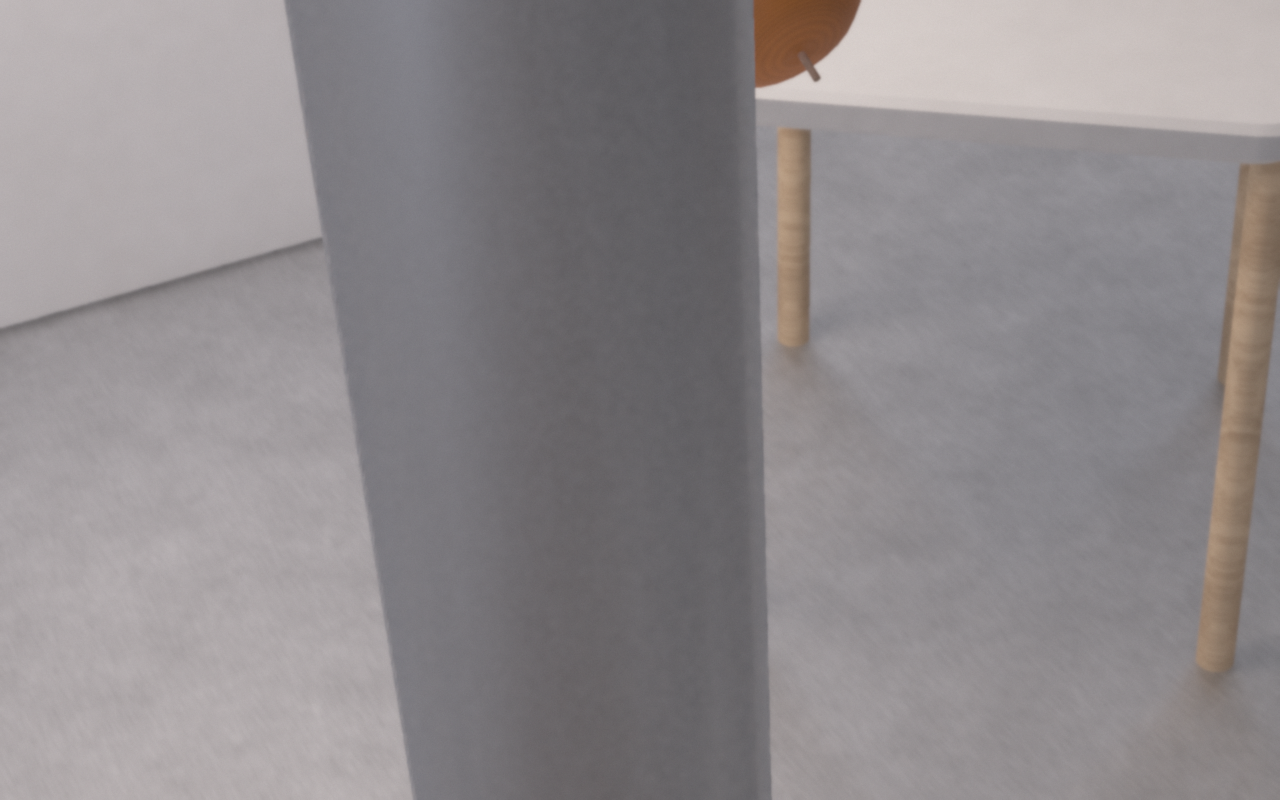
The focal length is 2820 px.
[INFO] viewer distance to the spot at pixel (262, 698): 2.09 m.
[INFO] depth at the spot at pixel (863, 528): 2.24 m.
[INFO] farthest of the spot at pixel (485, 118) and the spot at pixel (1206, 735): The spot at pixel (1206, 735).
[INFO] measured depth of the spot at pixel (396, 766): 2.02 m.
